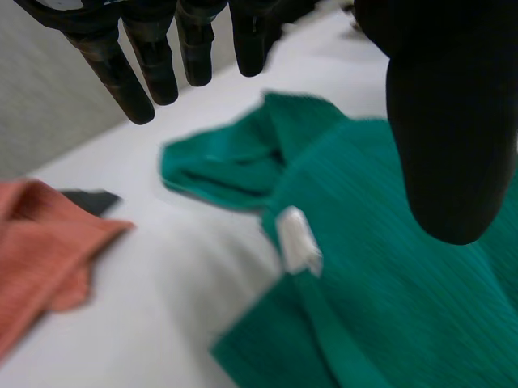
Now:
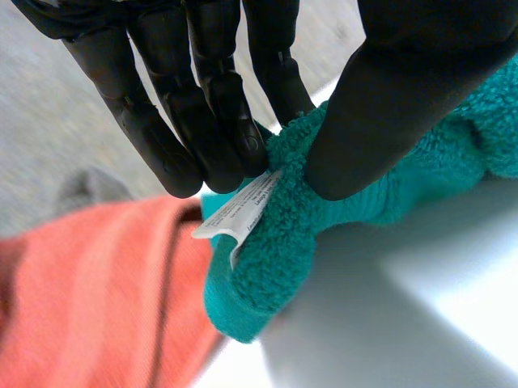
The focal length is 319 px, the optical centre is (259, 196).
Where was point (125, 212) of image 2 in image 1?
out of view
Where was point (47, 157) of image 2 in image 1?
out of view
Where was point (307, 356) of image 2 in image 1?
[106, 325]
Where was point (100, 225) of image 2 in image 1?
out of view
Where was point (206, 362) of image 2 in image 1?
[22, 339]
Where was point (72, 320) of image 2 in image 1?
out of view
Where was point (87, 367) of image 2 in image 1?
out of view
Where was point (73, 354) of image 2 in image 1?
out of view
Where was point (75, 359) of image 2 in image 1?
out of view
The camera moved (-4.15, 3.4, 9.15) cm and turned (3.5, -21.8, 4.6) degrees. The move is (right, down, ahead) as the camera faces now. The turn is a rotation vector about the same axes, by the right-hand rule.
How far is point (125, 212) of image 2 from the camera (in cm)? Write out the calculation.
Match in image 1: out of view, so can't triangulate
Depth by eye ≈ 28.4 cm
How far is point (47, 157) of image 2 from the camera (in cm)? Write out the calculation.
Match in image 1: out of view, so can't triangulate
Depth by eye ≈ 56.7 cm
